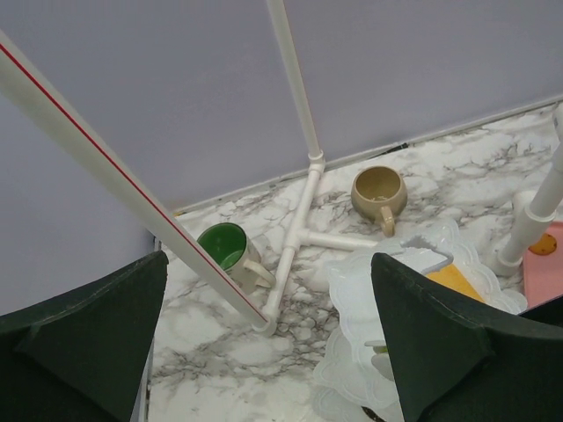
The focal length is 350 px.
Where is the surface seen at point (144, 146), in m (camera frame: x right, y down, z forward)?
(-0.283, -0.140, 0.697)

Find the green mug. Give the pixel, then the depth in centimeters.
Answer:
[224,246], 65.6 centimeters

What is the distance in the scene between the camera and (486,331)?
6.6 centimetres

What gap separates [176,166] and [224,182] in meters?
0.117

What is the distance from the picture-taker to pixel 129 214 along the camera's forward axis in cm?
78.6

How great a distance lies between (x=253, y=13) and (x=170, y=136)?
0.944 feet

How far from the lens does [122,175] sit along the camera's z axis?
25.9cm

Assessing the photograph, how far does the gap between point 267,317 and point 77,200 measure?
1.350ft

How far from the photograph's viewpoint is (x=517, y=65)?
67.0 cm

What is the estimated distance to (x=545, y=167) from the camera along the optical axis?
648 millimetres

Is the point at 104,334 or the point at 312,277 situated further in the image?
the point at 312,277

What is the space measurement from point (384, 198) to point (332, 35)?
12.06 inches

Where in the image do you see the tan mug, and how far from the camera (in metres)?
(378,189), 0.665 metres

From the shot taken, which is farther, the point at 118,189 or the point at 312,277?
the point at 312,277

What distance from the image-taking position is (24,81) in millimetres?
187

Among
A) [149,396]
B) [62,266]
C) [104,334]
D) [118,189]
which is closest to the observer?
[104,334]

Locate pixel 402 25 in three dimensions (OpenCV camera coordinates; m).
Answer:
(0.199, -0.319, 0.576)

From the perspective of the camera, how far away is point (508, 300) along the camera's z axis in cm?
29.5

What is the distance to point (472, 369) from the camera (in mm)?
70
